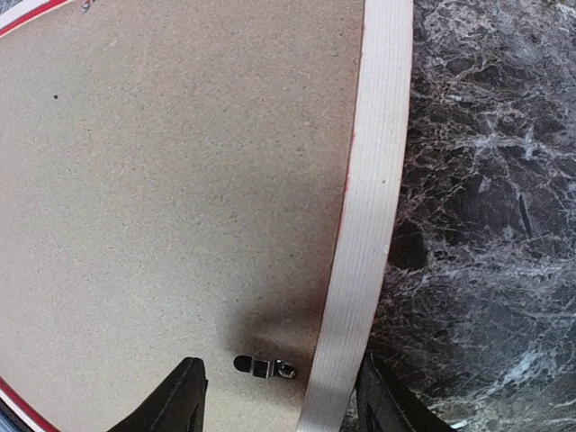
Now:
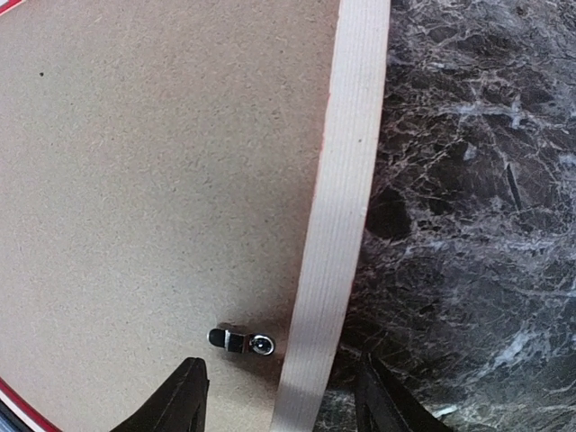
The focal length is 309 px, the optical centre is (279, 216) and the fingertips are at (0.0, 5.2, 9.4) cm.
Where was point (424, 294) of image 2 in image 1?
[438, 319]
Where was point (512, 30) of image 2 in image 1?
[526, 59]
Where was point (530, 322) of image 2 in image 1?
[537, 342]
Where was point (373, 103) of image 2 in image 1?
[397, 143]
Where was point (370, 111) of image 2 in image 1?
[394, 152]
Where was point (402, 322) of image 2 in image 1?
[418, 346]
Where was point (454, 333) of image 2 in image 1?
[466, 354]
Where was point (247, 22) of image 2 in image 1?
[269, 54]
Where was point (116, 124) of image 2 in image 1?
[137, 154]
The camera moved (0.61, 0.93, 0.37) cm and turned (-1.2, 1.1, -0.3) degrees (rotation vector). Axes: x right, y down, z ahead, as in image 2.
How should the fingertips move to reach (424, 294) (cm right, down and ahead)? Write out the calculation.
Match in image 1: (438, 319)
Lens distortion: too large to triangulate
Depth by eye ≈ 9.9 cm
Right of the camera ≈ 5.1 cm
Down from the camera ≈ 2.8 cm
From the fingertips = (right, down, depth) − fingertips = (5.1, 2.8, 9.9) − (0.0, 5.2, 9.4) = (5.1, -2.4, 0.5) cm
Between the fingers? no
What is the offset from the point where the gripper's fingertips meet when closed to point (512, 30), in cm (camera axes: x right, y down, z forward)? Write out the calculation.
Match in image 1: (526, 59)
Lens distortion: too large to triangulate
Depth by eye ≈ 8.1 cm
Right of the camera ≈ 9.1 cm
Down from the camera ≈ -7.3 cm
From the fingertips = (right, down, depth) − fingertips = (9.1, -7.3, 8.1) − (0.0, 5.2, 9.4) = (9.1, -12.5, -1.3) cm
Between the fingers? no
